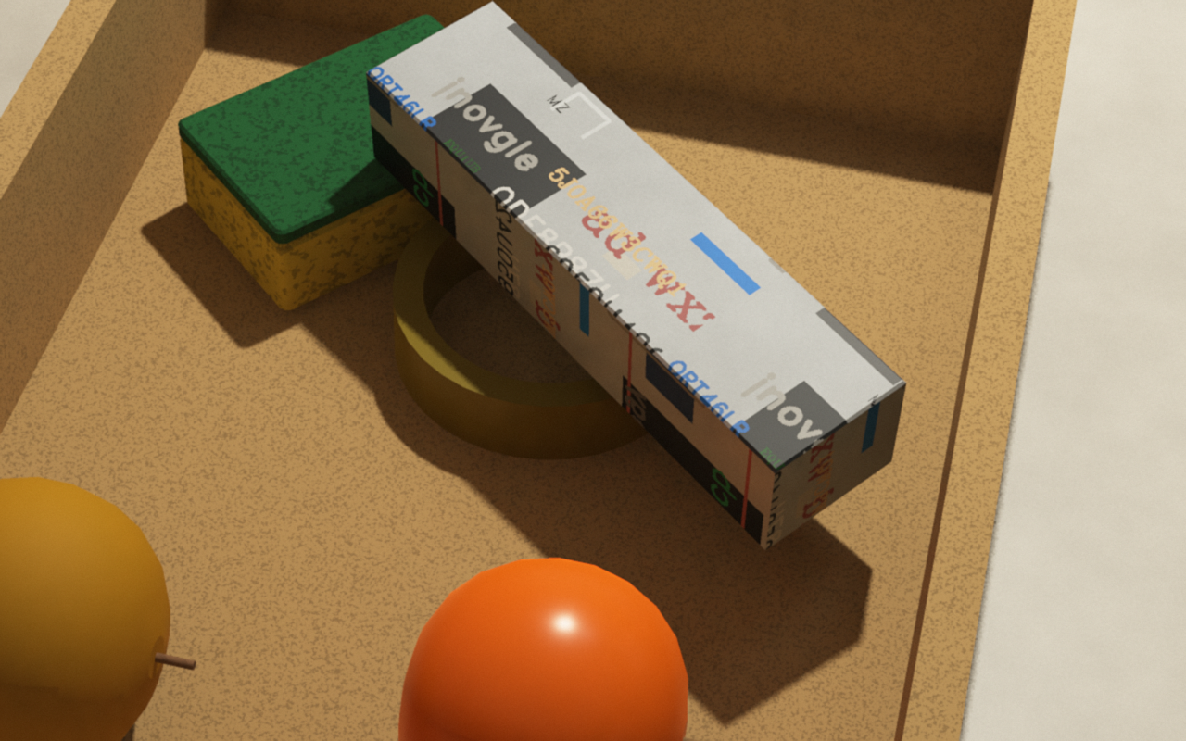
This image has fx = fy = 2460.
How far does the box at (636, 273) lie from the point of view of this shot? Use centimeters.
68.6 cm
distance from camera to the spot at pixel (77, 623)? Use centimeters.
60.2 cm
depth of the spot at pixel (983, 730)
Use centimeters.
67.5 cm
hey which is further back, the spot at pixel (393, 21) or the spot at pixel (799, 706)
the spot at pixel (393, 21)
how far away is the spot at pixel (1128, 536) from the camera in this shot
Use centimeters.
72.3 cm
